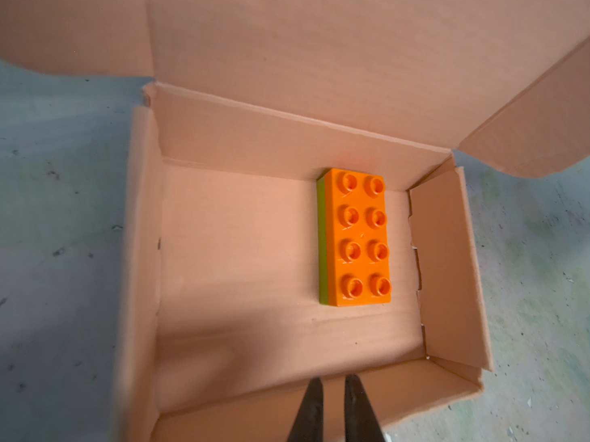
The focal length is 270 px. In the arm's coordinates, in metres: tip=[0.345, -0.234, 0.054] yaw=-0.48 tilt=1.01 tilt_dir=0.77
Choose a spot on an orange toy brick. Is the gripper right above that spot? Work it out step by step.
Orange toy brick: pixel (355, 282)
Spot straight below the gripper: (290, 386)
Error right in the picture ≈ 0.023 m
Error up in the picture ≈ 0.042 m
Picture right, in the arm's axes = (cos(yaw), sin(yaw)) = (cos(-0.48), sin(-0.48)) = (0.887, -0.462)
Picture up, in the arm's axes = (-sin(yaw), cos(yaw)) = (0.462, 0.887)
Move = error right * picture right + error up * picture up = 0.023 * (0.887, -0.462) + 0.042 * (0.462, 0.887) = (0.040, 0.027) m
New position = tip + move = (0.345, -0.234) + (0.040, 0.027) = (0.385, -0.207) m
Distance to move = sqrt(0.040^2 + 0.027^2) = 0.048 m
Lined up (within 0.02 m)? 0.048 >= 0.02, so no
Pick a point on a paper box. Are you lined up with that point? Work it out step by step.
Paper box: pixel (362, 68)
Spot straight below the gripper: (290, 386)
Error right in the picture ≈ -0.008 m (measured parallel to the ground, though from here the point appears right of the landing spot)
Error up in the picture ≈ 0.094 m
Picture right, in the arm's axes = (cos(yaw), sin(yaw)) = (cos(-0.48), sin(-0.48)) = (0.887, -0.462)
Picture up, in the arm's axes = (-sin(yaw), cos(yaw)) = (0.462, 0.887)
Move = error right * picture right + error up * picture up = -0.008 * (0.887, -0.462) + 0.094 * (0.462, 0.887) = (0.036, 0.087) m
New position = tip + move = (0.345, -0.234) + (0.036, 0.087) = (0.381, -0.147) m
Distance to move = sqrt(0.036^2 + 0.087^2) = 0.094 m
Lined up (within 0.02 m)? 0.094 >= 0.02, so no
